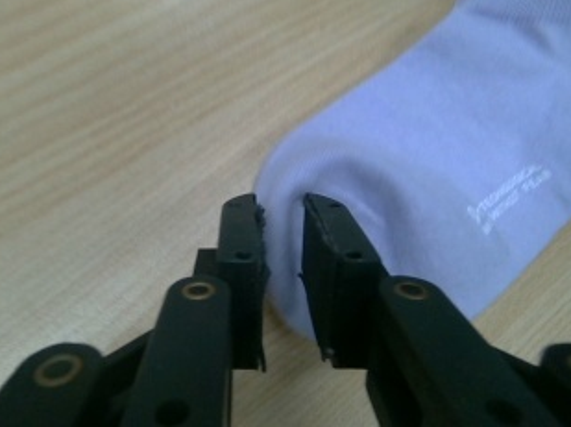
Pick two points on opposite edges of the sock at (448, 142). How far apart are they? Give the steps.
Physical size ~ 8.3 cm
Endpoints: (389, 67), (536, 254)
Size in the image = sqrt((536 - 389)**2 + (254 - 67)**2) = 238 px
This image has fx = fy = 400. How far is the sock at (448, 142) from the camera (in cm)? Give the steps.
Distance from the camera = focal length * physical size / size in the image = 400 * 8.3 / 238 = 13.9 cm
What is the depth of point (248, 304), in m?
0.077
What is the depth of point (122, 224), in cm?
12.8
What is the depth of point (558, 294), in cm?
13.3
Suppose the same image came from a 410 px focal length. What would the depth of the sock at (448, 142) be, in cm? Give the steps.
Distance from the camera = focal length * physical size / size in the image = 410 * 8.3 / 238 = 14.3 cm
